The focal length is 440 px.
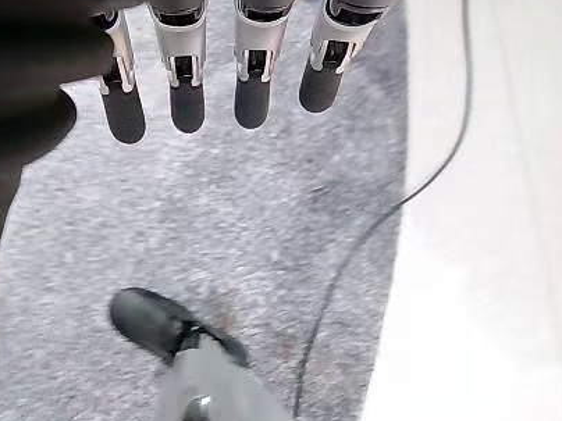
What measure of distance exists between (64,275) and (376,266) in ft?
1.462

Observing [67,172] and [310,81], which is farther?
[67,172]

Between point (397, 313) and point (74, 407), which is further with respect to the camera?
point (397, 313)

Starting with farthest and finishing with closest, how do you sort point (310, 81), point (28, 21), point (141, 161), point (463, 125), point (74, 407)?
point (463, 125) → point (141, 161) → point (74, 407) → point (310, 81) → point (28, 21)

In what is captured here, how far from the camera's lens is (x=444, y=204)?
2.454 feet

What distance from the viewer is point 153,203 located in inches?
23.92

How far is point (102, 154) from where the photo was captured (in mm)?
607

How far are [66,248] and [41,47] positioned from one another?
566mm

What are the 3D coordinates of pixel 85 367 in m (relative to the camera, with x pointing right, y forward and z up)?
(-0.250, 0.531, -0.203)

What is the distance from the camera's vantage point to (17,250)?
547 millimetres

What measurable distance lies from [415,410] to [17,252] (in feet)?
1.944

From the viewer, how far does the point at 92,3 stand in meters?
0.071

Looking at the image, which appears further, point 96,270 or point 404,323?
point 404,323

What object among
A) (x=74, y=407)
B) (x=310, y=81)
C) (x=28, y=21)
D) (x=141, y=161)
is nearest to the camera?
(x=28, y=21)

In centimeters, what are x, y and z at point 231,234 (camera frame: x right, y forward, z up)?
(-7.1, 62.6, -3.4)

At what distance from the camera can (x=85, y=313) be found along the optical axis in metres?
0.548

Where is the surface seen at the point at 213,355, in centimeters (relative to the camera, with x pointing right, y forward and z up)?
(-7.1, 45.5, -15.3)

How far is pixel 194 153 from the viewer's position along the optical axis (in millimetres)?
643

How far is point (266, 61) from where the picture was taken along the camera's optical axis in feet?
0.537

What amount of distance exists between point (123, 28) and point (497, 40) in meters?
0.888

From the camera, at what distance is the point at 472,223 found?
0.753m

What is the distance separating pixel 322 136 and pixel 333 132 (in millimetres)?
21

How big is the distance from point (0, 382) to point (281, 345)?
366mm
